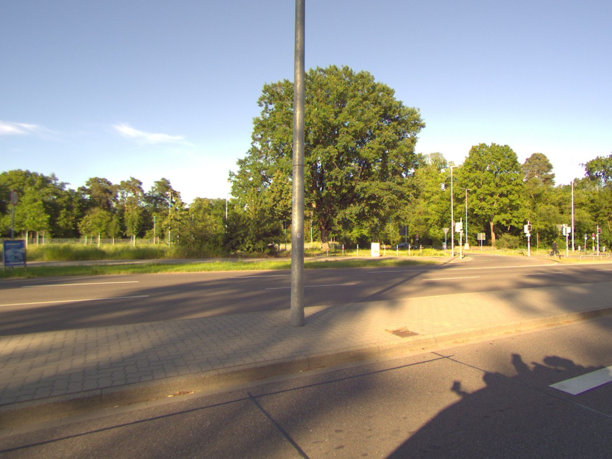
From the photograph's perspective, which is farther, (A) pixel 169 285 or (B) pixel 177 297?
(A) pixel 169 285

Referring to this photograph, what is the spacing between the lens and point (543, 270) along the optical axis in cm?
1653

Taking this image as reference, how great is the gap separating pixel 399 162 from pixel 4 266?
3374 cm

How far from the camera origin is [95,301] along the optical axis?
8002 millimetres

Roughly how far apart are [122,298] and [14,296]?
257cm

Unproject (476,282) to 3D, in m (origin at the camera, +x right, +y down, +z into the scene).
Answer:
(5.39, 1.59, 11.75)

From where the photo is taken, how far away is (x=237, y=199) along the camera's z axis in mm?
40519

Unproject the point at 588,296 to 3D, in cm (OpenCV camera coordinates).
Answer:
(639, 146, 835)

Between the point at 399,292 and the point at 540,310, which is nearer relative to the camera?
the point at 540,310

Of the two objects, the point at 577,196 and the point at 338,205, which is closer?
the point at 338,205

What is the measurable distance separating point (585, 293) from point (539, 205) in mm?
78090

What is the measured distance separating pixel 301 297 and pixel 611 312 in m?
6.32

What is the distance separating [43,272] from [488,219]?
3138 inches

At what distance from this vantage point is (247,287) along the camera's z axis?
10.2m

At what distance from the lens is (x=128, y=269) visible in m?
15.4

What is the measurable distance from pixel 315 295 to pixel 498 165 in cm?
7575

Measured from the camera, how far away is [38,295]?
28.6 ft

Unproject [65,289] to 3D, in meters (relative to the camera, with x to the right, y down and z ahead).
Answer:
(-5.98, 1.43, 9.72)

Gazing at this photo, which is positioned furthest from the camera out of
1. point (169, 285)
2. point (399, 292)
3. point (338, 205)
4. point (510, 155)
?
point (510, 155)

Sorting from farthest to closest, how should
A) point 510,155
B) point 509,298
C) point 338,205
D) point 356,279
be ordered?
point 510,155 → point 338,205 → point 356,279 → point 509,298

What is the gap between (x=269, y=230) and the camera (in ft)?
93.0

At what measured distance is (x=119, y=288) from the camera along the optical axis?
9961 mm

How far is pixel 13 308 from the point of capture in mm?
7212
